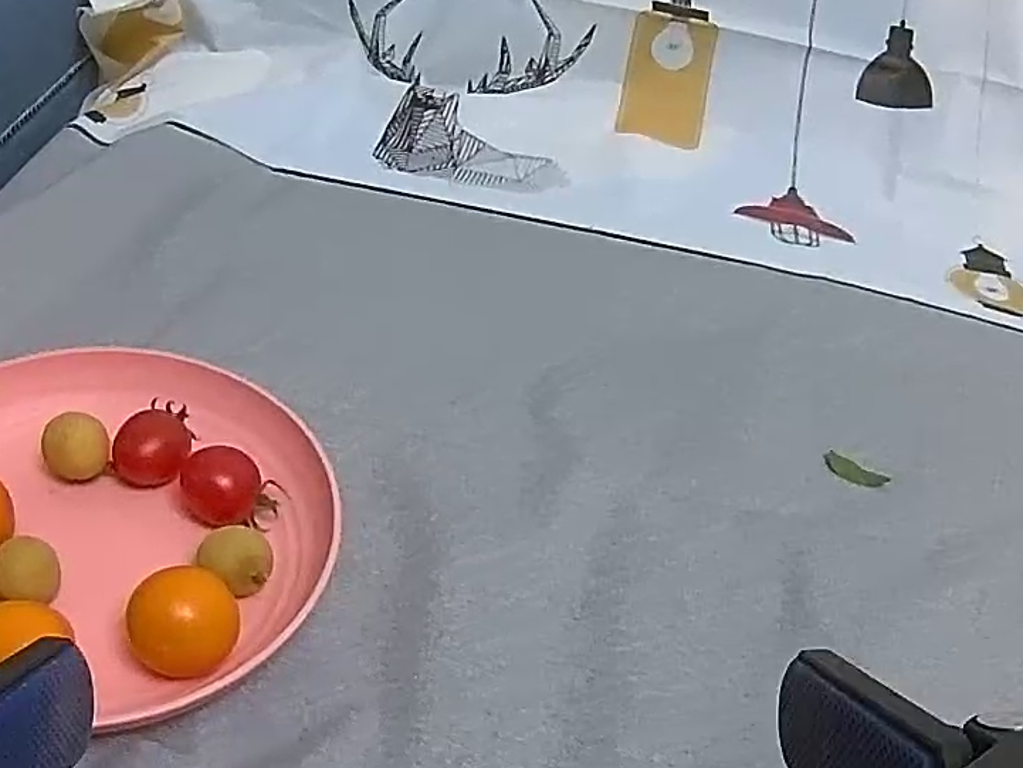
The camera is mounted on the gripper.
Of the grey cloth @ (x=600, y=531) and the orange fruit @ (x=182, y=621), the one sitting further away is the grey cloth.
